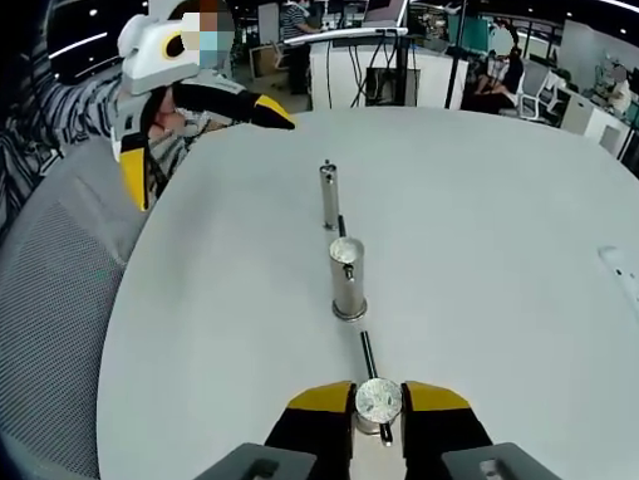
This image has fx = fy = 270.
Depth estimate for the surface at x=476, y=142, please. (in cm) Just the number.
37.3

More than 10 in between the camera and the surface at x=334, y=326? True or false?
false

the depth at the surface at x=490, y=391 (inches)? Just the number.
5.1

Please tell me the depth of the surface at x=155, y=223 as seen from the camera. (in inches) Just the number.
11.9

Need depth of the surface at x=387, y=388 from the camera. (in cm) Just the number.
9.3

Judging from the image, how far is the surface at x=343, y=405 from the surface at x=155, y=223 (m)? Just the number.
0.325

